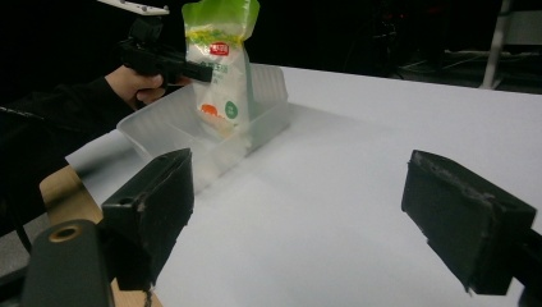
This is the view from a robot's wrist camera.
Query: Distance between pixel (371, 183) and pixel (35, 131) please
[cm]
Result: Roughly 45.2 cm.
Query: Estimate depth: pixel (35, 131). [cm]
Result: I'd say 38.2 cm.
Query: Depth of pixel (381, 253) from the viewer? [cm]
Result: About 25.1 cm from the camera.
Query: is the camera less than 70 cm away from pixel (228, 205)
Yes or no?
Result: Yes.
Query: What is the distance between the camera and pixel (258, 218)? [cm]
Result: 31.9 cm, roughly.
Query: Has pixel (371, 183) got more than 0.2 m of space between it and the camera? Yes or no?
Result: Yes.
